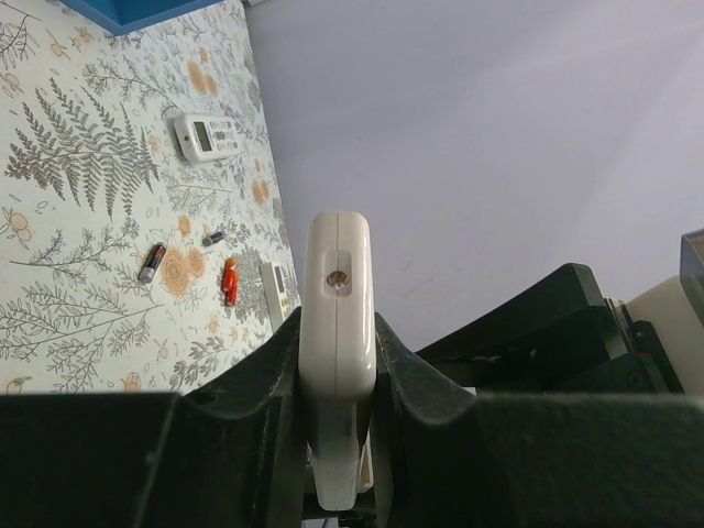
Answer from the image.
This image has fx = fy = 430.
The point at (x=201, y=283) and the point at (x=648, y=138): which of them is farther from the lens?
the point at (x=648, y=138)

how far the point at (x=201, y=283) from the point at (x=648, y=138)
about 73.0 cm

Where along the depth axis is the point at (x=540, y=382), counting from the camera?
about 19.6 cm

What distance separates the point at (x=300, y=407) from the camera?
about 7.3 cm

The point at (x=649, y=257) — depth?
about 70.4 cm

